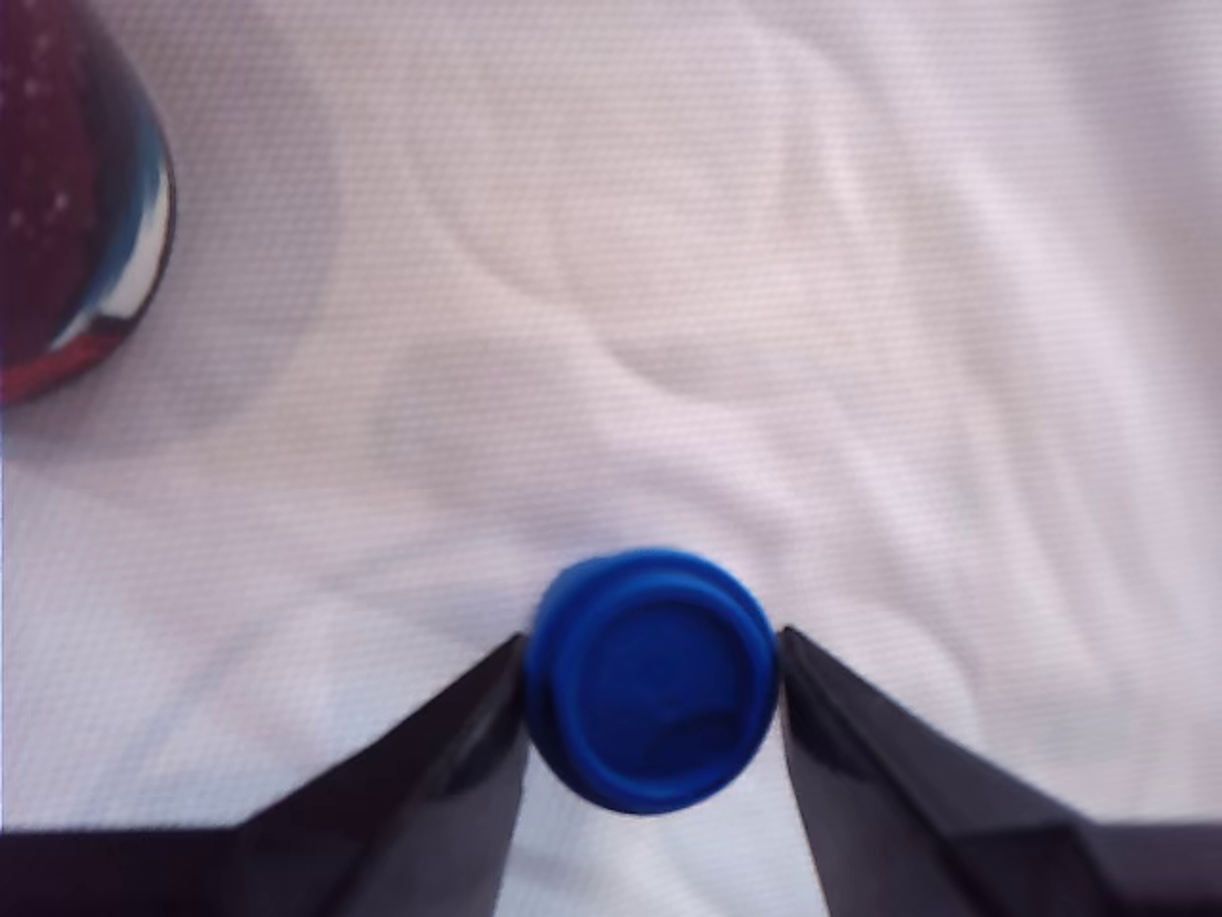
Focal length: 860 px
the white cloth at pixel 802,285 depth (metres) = 0.177
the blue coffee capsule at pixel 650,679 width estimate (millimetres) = 32
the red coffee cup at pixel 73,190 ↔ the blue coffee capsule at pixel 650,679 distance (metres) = 0.088
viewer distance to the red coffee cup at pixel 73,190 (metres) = 0.099
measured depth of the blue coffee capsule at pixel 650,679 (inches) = 4.3
